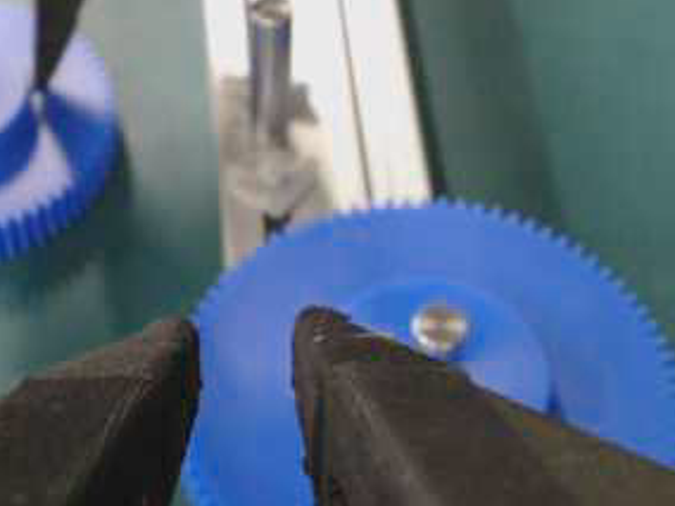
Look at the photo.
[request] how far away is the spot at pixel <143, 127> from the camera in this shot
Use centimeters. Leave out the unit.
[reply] 48.8
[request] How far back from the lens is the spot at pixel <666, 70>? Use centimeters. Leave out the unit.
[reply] 51.2
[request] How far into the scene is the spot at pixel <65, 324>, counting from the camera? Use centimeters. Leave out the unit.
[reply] 44.1
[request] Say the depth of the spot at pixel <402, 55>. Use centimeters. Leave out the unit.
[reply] 49.1
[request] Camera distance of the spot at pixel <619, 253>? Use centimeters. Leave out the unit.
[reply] 46.4
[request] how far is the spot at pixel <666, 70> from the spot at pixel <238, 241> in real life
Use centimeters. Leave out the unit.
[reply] 16.4
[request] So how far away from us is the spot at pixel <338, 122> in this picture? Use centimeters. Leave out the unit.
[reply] 46.9
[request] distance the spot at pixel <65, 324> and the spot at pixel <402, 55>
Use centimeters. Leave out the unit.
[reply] 13.8
